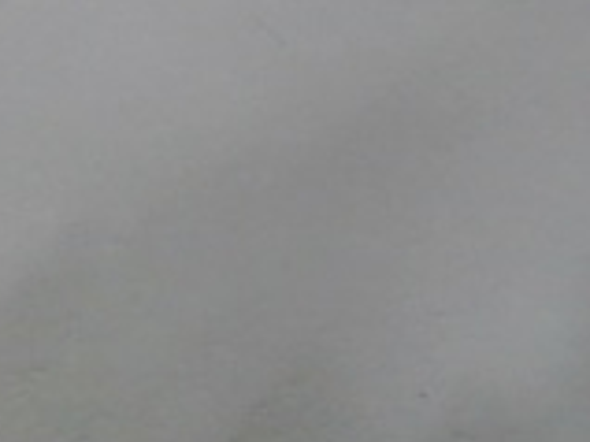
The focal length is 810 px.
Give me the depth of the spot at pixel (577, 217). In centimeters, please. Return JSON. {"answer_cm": 14.3}
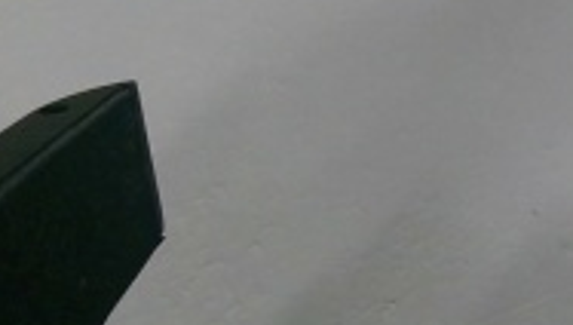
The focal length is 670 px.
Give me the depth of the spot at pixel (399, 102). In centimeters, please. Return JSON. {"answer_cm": 14.6}
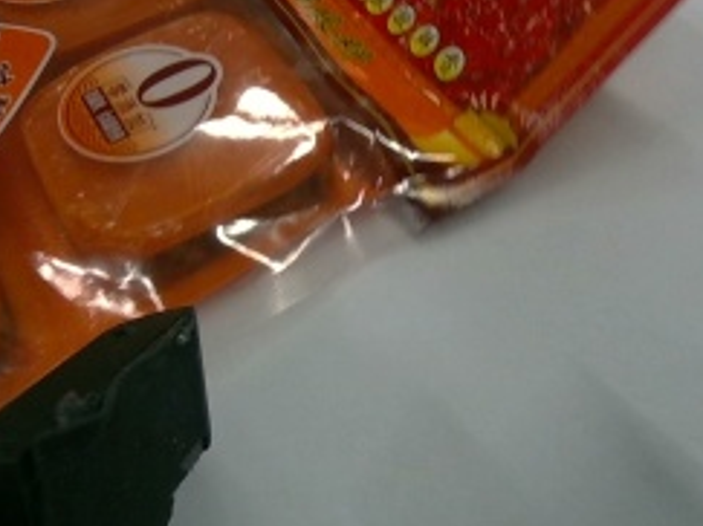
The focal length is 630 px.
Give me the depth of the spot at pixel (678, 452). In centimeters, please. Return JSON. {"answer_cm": 11.7}
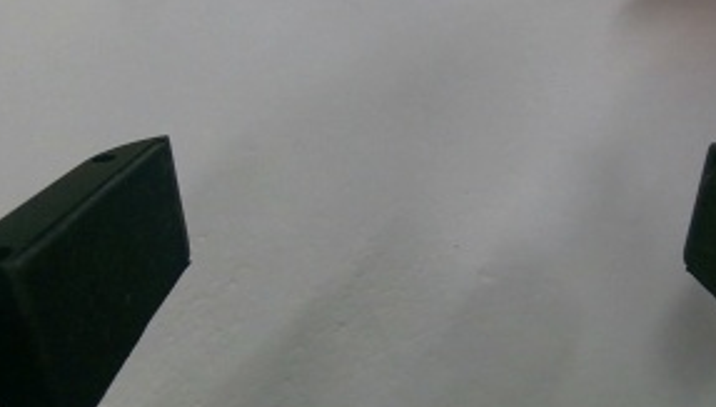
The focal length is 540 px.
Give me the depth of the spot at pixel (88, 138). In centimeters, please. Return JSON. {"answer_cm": 17.2}
